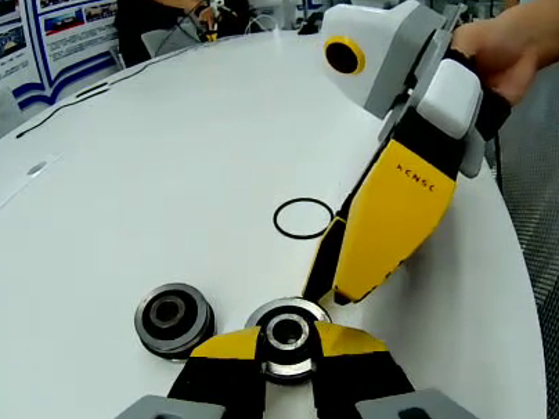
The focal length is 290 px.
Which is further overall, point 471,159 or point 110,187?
point 110,187

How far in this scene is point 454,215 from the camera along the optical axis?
19.7 cm

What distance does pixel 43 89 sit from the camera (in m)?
1.471

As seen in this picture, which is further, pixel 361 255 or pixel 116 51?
pixel 116 51

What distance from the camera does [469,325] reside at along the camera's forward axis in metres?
0.128

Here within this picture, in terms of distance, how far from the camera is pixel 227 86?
0.516 metres

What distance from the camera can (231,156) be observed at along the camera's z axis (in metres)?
0.294

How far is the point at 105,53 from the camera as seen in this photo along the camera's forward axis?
1.885 meters

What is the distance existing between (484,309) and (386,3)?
19.5 cm

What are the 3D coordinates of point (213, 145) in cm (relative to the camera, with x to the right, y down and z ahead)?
(-7.4, -7.1, 31.7)

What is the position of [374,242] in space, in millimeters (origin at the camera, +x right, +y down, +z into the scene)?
(29, 10, 86)

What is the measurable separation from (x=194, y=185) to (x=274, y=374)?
0.189 meters

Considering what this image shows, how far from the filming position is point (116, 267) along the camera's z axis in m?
0.186

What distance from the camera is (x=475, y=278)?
15.1 cm

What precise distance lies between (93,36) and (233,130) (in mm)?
2358

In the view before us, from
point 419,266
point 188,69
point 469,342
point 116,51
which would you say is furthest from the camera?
point 116,51

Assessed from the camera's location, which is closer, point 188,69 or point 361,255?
point 361,255

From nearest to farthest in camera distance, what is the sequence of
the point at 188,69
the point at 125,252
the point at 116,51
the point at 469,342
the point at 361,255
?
the point at 361,255
the point at 469,342
the point at 125,252
the point at 188,69
the point at 116,51

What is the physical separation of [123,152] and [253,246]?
0.827ft

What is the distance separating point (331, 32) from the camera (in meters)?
0.151

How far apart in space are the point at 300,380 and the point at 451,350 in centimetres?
7.9

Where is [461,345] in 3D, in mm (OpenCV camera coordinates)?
(95, 73, 121)

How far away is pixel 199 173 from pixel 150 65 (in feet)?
3.102
